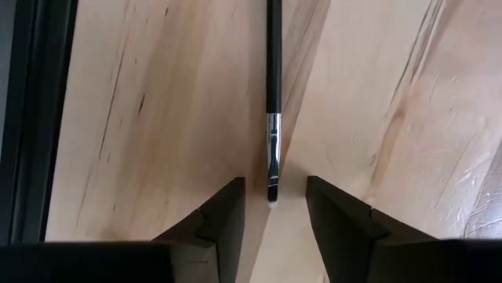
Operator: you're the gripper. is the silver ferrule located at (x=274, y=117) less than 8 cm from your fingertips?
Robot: Yes.
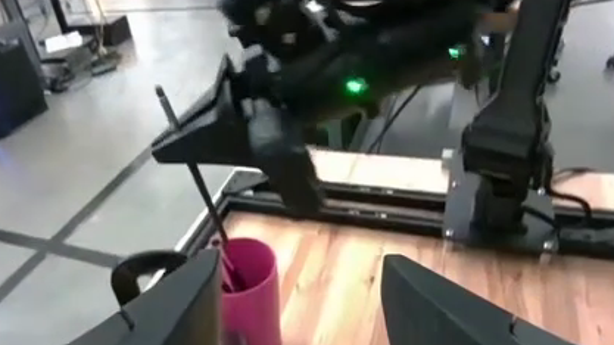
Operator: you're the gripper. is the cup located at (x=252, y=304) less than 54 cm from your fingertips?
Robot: Yes.
